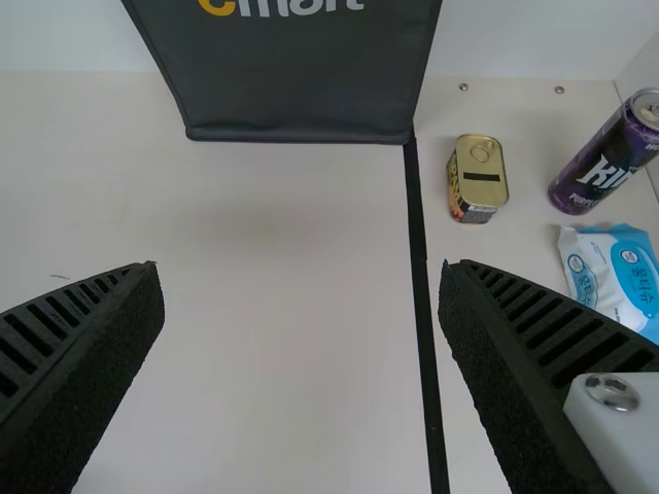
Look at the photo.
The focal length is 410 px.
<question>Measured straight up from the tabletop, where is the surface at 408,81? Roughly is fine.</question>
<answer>4 inches</answer>
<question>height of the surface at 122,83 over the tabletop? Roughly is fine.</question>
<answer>0 inches</answer>
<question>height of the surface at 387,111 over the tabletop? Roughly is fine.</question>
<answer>2 inches</answer>
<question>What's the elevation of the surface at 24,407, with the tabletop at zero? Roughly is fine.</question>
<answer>14 inches</answer>
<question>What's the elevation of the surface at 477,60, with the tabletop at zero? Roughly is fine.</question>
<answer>1 inch</answer>
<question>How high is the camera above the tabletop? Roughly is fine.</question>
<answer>17 inches</answer>
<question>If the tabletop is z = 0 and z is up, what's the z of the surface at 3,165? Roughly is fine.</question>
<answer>0 inches</answer>
